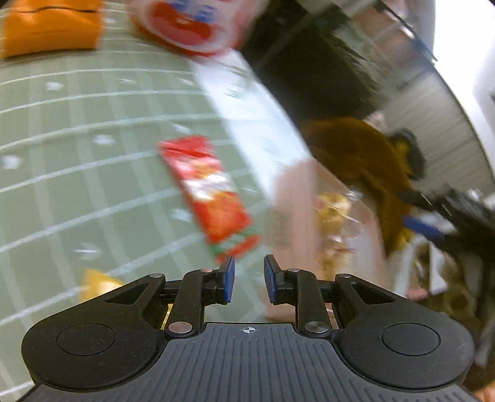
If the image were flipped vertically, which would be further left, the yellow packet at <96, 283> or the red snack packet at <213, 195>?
the yellow packet
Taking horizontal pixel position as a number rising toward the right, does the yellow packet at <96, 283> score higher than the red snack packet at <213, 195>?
no
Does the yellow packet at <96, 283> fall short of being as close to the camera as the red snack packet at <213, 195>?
no
